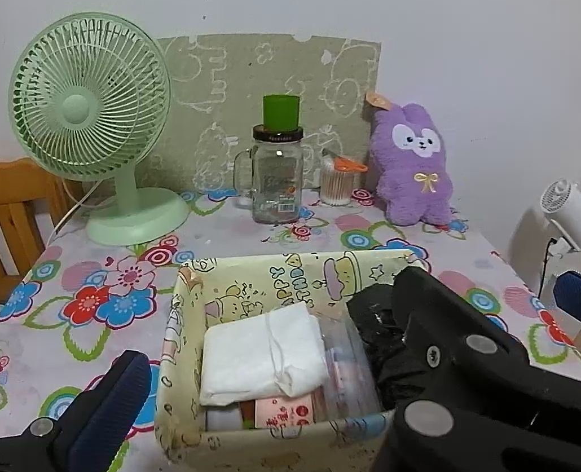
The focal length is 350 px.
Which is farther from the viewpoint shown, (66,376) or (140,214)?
(140,214)

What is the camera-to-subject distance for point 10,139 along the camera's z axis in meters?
0.504

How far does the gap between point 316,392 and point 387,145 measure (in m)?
0.430

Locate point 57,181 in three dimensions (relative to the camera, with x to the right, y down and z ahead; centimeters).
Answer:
(-43.3, -10.7, 53.5)

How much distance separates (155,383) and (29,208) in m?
0.559

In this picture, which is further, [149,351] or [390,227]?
[390,227]

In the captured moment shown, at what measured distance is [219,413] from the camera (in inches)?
8.48

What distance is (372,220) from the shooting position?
0.544m

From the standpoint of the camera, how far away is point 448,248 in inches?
18.91

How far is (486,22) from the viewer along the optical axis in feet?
1.660

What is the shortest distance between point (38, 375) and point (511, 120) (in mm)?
901

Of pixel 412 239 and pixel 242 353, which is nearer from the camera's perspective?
pixel 242 353

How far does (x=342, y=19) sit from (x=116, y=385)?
0.602 m

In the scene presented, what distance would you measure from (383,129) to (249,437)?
0.519 m

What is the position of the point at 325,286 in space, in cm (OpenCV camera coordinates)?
(2.9, 4.2, 28.6)

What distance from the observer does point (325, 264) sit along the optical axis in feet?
0.912

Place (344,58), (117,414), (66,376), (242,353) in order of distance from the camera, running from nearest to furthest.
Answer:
(117,414) → (242,353) → (66,376) → (344,58)

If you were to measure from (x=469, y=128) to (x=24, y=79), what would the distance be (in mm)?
752

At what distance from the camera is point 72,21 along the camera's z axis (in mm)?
274

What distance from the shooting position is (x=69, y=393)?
245 mm

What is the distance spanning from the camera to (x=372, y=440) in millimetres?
157

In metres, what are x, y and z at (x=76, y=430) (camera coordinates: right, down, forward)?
(-0.052, 0.046, 0.062)

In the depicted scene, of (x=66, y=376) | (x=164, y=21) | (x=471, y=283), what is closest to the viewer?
(x=66, y=376)
